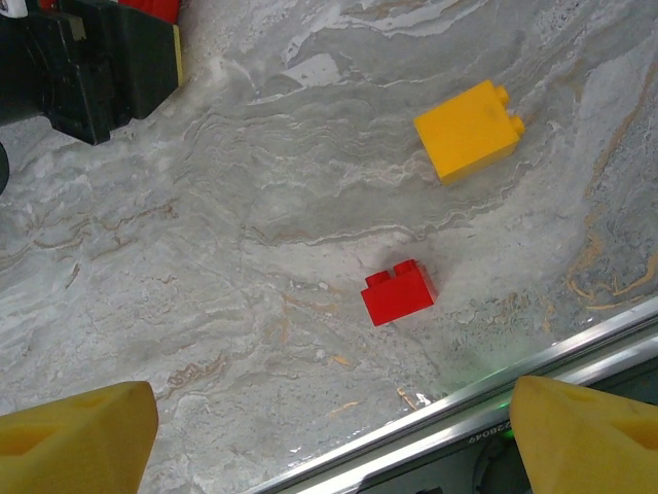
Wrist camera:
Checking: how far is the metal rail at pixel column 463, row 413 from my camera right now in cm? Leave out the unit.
21.9
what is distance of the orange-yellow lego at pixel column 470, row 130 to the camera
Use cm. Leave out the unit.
18.4
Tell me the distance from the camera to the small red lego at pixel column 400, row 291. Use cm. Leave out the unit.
19.7
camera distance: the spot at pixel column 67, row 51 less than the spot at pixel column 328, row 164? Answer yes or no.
yes
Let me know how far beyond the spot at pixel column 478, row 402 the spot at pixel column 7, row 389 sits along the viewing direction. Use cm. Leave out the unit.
11.5
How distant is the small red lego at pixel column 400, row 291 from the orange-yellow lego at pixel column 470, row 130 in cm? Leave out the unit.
8.2
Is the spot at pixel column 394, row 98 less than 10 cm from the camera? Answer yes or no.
no
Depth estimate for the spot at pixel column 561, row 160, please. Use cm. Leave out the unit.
20.1
